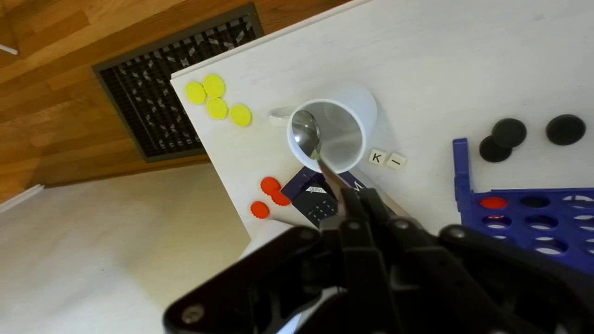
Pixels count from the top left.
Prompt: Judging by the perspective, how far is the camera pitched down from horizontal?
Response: ~53°

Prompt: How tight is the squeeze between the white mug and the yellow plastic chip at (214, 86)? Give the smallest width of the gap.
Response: ~2.8 inches

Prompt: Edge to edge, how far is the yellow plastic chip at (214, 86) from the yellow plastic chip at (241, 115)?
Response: ~0.8 inches

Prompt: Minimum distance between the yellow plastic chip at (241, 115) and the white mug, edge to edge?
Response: ~1.2 inches

